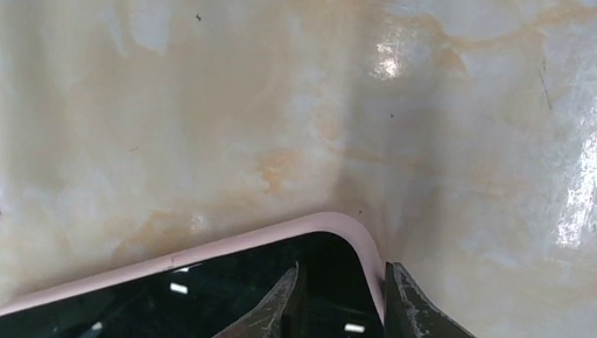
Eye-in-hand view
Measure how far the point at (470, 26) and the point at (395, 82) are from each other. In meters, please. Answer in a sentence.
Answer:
The estimated distance from the point at (395, 82) to the point at (470, 26) is 0.024 meters.
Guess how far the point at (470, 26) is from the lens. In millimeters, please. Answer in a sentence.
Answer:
The point at (470, 26) has a depth from the camera of 128 millimeters.
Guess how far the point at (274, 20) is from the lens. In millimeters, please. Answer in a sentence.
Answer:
Looking through the camera, the point at (274, 20) is about 143 millimeters away.
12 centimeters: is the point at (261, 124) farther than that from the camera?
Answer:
Yes
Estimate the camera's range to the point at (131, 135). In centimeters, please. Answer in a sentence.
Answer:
Measured from the camera, the point at (131, 135) is 16.7 centimeters away.
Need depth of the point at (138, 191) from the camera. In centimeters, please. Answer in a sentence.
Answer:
Relative to the camera, the point at (138, 191) sits at a depth of 17.2 centimeters.
